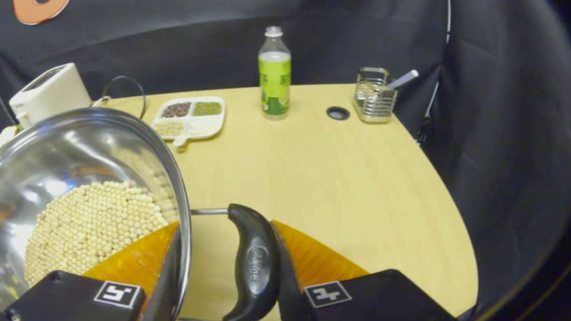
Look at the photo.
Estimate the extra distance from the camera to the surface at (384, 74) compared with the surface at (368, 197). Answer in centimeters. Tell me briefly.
Approximately 13.6 centimeters.
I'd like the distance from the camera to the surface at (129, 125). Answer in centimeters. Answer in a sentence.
The surface at (129, 125) sits about 17.2 centimeters away.
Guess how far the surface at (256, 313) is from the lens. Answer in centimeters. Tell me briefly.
Depth: 9.0 centimeters.
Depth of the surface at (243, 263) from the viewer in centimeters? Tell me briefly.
Around 11.0 centimeters.
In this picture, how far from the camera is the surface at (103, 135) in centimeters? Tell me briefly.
Maybe 18.4 centimeters.
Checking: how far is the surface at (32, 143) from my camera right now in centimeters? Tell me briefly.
15.5 centimeters, roughly.
